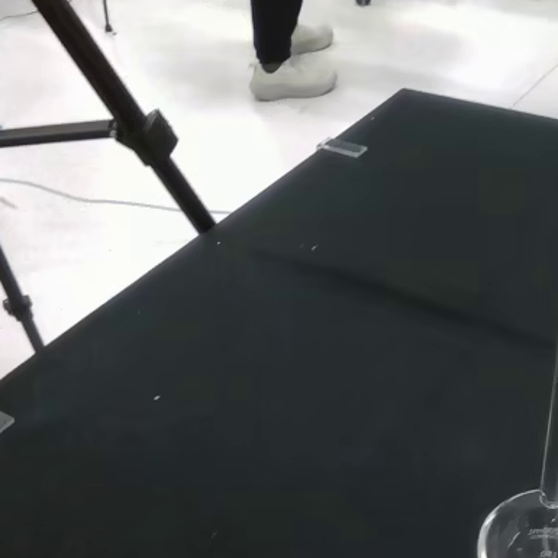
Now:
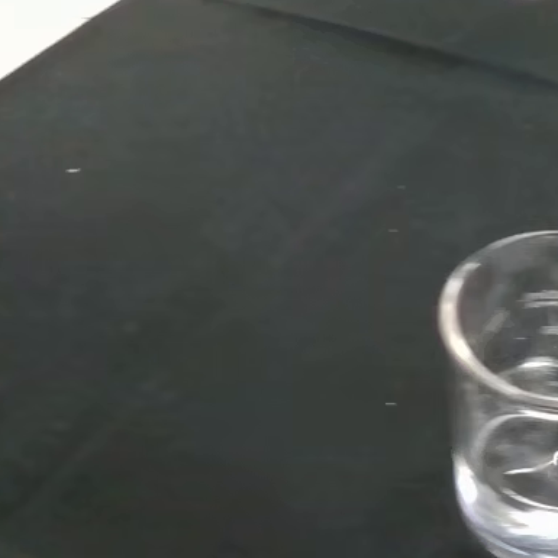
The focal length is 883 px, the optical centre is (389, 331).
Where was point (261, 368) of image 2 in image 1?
out of view
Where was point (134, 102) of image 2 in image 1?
[206, 340]
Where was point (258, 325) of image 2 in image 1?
[315, 533]
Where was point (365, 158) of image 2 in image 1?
[392, 395]
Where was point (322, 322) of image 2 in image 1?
[365, 532]
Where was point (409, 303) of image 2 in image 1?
[431, 518]
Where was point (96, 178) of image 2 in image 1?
[180, 405]
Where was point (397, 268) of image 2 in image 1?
[421, 488]
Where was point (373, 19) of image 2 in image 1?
[393, 277]
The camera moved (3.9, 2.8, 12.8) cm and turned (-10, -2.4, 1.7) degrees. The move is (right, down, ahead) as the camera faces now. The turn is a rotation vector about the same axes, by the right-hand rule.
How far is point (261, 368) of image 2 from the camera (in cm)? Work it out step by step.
Same point in image 1: out of view, so can't triangulate
Estimated depth ≈ 37.0 cm
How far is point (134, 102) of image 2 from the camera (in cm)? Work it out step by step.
Same point in image 1: (206, 340)
Lens distortion: small
With the camera's turn undone = (206, 340) rotated by (10, 2.4, -1.7) degrees = (240, 190)
Shift in x = 240 − 134 = 106 px
Pixels from centre = 240 − 389 = -149 px
Depth = (focal length × move right − pixels from centre × move ahead) ÷ shift = (883 × 3.9 − (-149) × 12.8) ÷ 106 = (3443.7 − (-1907.2)) ÷ 106 = 5350.9 ÷ 106 = 50.5 cm
